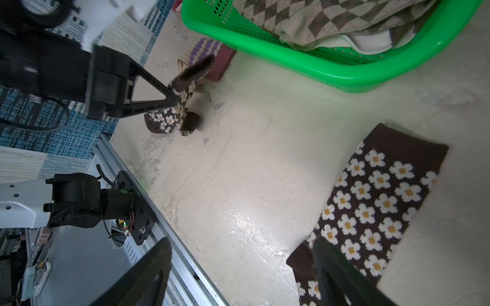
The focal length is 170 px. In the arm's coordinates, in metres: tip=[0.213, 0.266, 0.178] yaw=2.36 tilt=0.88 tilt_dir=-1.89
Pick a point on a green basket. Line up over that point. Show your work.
Green basket: at (353, 71)
Where the gripper would land: (301, 225)
Error right in the image ~ 0.075 m
Error up in the image ~ 0.129 m
Image right, in the arm's axes = (cos(yaw), sin(yaw)) = (cos(2.36), sin(2.36)) = (-0.710, 0.704)
Image up, in the arm's axes = (-sin(yaw), cos(yaw)) = (-0.704, -0.710)
Move = error right * image right + error up * image up = 0.075 * (-0.710, 0.704) + 0.129 * (-0.704, -0.710) = (-0.144, -0.039) m
Target = tip + move = (0.213, 0.266) + (-0.144, -0.039) = (0.069, 0.227) m
Length of the move = sqrt((-0.144)**2 + (-0.039)**2) = 0.149 m
Lined up to begin with (within 0.02 m)? 0.149 >= 0.02, so no
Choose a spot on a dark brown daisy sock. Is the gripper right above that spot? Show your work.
Dark brown daisy sock: at (387, 180)
Where the gripper would land: (301, 225)
Error right in the image ~ 0.102 m
Error up in the image ~ 0.051 m
Image right, in the arm's axes = (cos(yaw), sin(yaw)) = (cos(2.36), sin(2.36)) = (-0.710, 0.704)
Image up, in the arm's axes = (-sin(yaw), cos(yaw)) = (-0.704, -0.710)
Move = error right * image right + error up * image up = 0.102 * (-0.710, 0.704) + 0.051 * (-0.704, -0.710) = (-0.108, 0.036) m
Target = tip + move = (0.213, 0.266) + (-0.108, 0.036) = (0.105, 0.302) m
Length of the move = sqrt((-0.108)**2 + 0.036**2) = 0.114 m
Lined up (within 0.02 m)? 0.114 >= 0.02, so no
